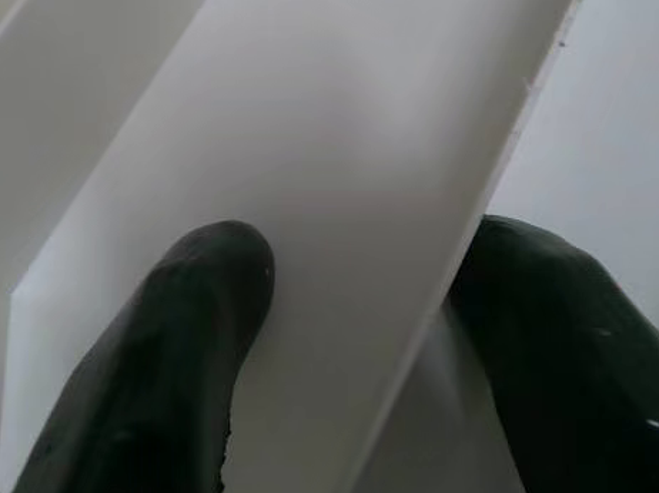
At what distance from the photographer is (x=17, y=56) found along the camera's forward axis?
10.7 cm

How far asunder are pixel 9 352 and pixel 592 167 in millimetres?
125

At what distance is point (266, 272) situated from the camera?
97mm

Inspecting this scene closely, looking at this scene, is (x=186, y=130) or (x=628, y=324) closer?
(x=628, y=324)

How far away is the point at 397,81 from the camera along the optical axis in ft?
0.39

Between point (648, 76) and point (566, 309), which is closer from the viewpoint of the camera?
point (566, 309)

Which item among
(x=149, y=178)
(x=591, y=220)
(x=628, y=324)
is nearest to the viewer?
(x=628, y=324)

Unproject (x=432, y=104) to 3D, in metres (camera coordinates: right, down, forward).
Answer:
(0.021, -0.028, 0.114)

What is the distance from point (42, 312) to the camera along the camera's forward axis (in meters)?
0.13

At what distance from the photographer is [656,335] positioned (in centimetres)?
6.8

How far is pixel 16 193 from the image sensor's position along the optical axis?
12.0 centimetres

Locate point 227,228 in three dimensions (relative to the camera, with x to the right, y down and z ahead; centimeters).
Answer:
(-1.7, -0.3, 9.9)

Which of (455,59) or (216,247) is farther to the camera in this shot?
(455,59)

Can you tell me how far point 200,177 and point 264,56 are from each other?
0.03 metres

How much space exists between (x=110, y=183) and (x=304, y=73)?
5.2cm

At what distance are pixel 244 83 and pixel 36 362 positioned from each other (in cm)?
7.7

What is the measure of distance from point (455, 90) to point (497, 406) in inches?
2.45

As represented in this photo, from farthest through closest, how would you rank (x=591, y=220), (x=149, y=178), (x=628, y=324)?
1. (x=149, y=178)
2. (x=591, y=220)
3. (x=628, y=324)

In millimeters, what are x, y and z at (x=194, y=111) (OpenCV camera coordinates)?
(-32, -32, 133)

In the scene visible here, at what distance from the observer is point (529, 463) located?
0.242 ft

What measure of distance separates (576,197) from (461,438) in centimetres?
4.3

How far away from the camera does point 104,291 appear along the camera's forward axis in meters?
0.12

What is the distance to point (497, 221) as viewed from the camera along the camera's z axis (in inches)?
3.80
